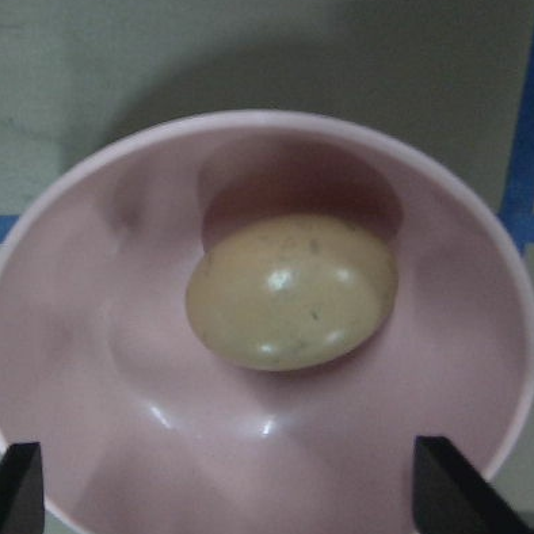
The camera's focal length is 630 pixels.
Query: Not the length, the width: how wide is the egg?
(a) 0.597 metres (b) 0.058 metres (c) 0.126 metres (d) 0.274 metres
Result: (b)
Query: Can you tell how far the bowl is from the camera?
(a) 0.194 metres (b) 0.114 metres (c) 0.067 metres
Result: (a)
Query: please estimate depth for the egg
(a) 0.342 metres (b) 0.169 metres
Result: (b)
